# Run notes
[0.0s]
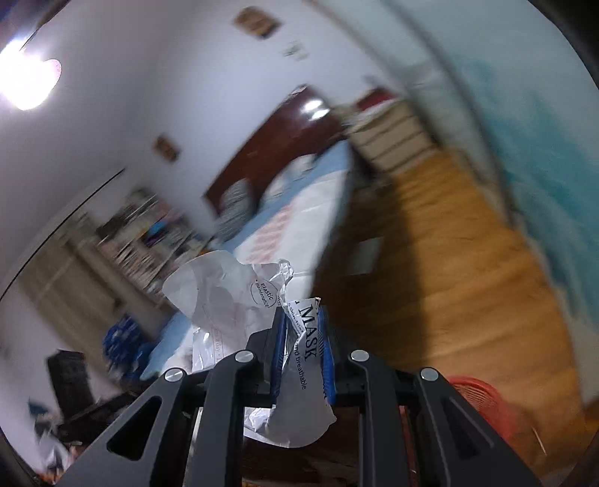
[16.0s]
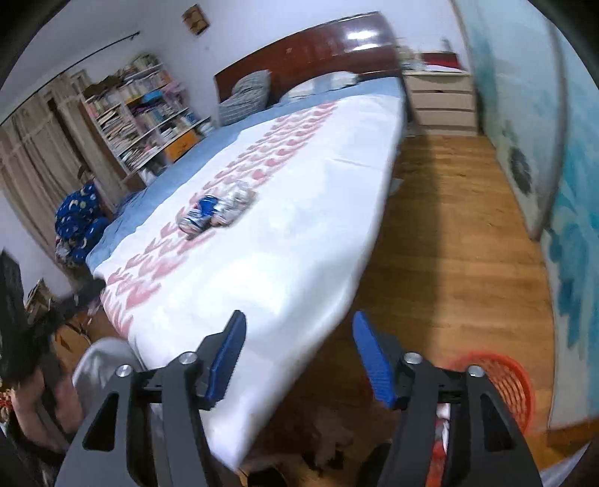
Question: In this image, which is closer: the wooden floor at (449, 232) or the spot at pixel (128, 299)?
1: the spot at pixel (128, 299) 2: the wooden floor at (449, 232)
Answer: 1

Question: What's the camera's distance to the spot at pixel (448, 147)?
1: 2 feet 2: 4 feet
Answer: 2

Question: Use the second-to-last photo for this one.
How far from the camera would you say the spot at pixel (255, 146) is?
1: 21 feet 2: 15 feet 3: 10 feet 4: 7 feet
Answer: 4

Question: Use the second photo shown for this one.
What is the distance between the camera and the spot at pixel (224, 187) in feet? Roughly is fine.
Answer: 2 feet

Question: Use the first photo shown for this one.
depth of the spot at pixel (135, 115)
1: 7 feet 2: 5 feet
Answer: 1

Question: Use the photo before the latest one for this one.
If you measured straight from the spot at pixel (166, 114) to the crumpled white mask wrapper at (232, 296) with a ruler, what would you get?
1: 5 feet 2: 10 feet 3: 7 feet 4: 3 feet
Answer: 2

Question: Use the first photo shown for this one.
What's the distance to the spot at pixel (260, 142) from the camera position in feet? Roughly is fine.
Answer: 7 feet

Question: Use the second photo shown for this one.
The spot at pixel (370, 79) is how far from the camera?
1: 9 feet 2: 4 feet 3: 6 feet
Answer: 2

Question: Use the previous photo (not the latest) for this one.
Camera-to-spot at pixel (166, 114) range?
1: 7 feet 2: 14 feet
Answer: 1

